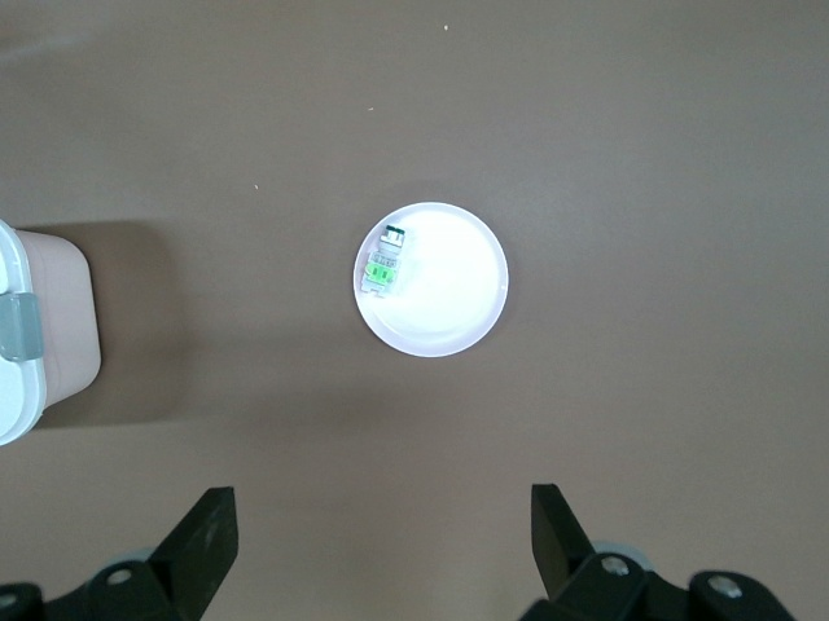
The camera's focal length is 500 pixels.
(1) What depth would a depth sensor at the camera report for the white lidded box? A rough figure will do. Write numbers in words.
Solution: Fifty-one centimetres.
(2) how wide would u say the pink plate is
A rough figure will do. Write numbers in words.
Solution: Nineteen centimetres.
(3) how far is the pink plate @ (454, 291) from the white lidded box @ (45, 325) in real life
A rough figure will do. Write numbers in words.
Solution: Forty-four centimetres.
